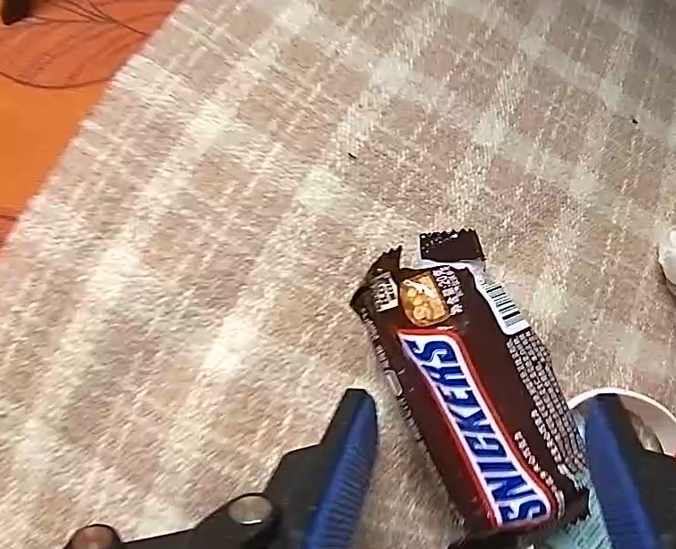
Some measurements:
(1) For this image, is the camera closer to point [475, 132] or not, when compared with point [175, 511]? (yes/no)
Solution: No.
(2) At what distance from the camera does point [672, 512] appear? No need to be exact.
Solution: Roughly 7 centimeters.
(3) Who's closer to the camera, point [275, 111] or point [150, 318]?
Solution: Point [150, 318].
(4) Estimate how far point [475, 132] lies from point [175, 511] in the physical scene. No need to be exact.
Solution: Roughly 14 centimeters.
